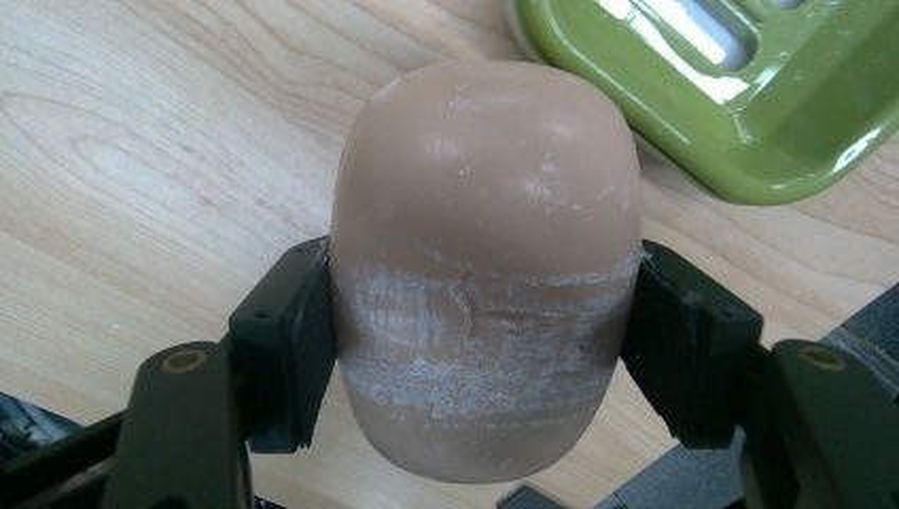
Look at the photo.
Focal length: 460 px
Is the tan soap bar @ x=484, y=227 farther from the camera or closer to it than the green soap dish @ x=751, y=83?
Answer: Closer.
For grasp planning: is the width of the tan soap bar @ x=484, y=227 more than 8 centimetres?
Answer: No.
Is the tan soap bar @ x=484, y=227 to the right of the green soap dish @ x=751, y=83 or to the left of it, in the image?
Answer: Left.
relative to the tan soap bar @ x=484, y=227, is the green soap dish @ x=751, y=83 down or up in the photo
Answer: Up.
